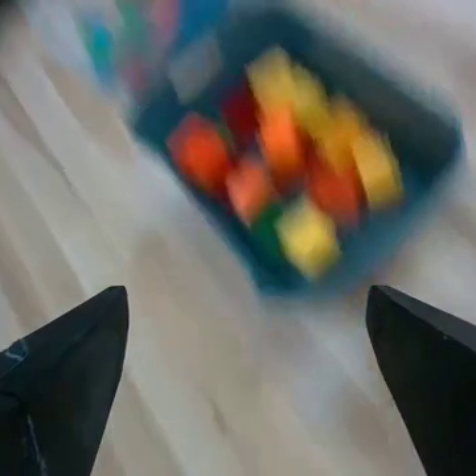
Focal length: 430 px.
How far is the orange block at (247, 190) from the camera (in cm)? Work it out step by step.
Actual span: about 3.5 cm
Opposite edges: (233, 205), (266, 171)
Apparent span = sqrt((266 - 233)^2 + (205 - 171)^2) = 47 px
Distance from the camera = focal length * actual span / apparent span = 430 * 3.5 / 47 = 32.0 cm
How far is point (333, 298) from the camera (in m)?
0.301
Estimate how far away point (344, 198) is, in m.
0.294
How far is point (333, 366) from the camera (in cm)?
28.9
